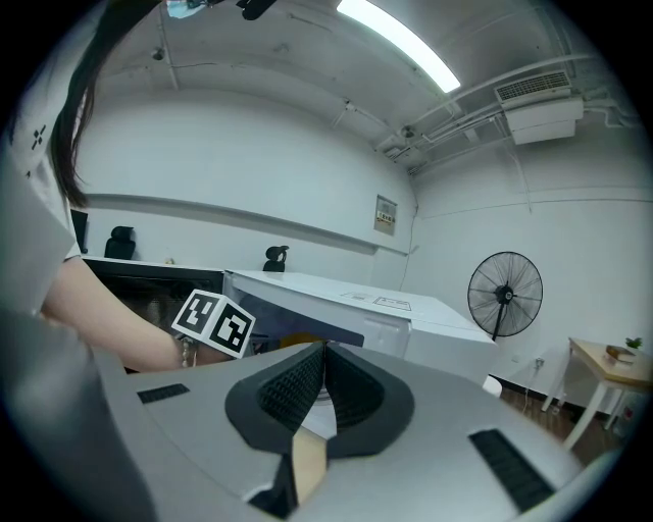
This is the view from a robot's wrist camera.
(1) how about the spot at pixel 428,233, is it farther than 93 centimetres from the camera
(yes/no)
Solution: Yes.
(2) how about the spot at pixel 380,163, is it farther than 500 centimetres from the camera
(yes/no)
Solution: No.
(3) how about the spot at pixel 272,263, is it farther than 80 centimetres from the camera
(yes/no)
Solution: Yes.
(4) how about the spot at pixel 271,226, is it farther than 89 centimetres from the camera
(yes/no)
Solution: Yes.
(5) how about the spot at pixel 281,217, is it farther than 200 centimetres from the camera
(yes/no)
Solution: No.
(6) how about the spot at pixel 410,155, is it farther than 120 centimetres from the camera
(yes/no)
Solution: Yes.
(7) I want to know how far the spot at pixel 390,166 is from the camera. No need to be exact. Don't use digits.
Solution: Two hundred twenty-five centimetres.
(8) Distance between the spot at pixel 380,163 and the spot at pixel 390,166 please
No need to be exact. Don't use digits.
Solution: Twenty-four centimetres.
